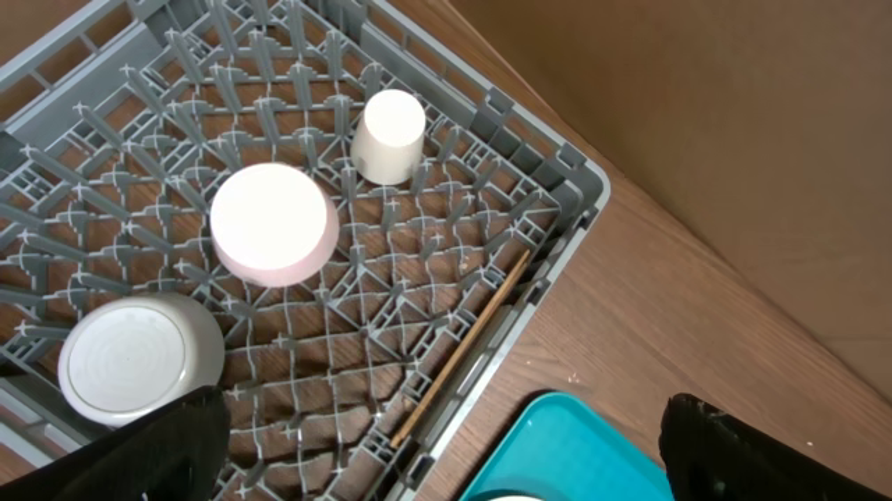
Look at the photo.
Suppose two copies of the small cup at pixel 144,354 slid sideways at the same speed in opposite directions. Which way, right or left, is the one that exits the photo first going?
(A) left
(B) right
Answer: A
Sweeping a ruler's edge bottom-to-top across the picture, which object does it meet first, the white cup at pixel 273,213 or the small cup at pixel 144,354?
(A) the small cup
(B) the white cup
Answer: A
Between the small cup at pixel 144,354 and the image centre, which has the smaller pixel x-coordinate, the centre or the object?
(A) the centre
(B) the object
Answer: B
Which of the white cup at pixel 273,213 or the small cup at pixel 144,354 would a wiper moving downward from the image's top border reach sooner?
(A) the small cup
(B) the white cup
Answer: B
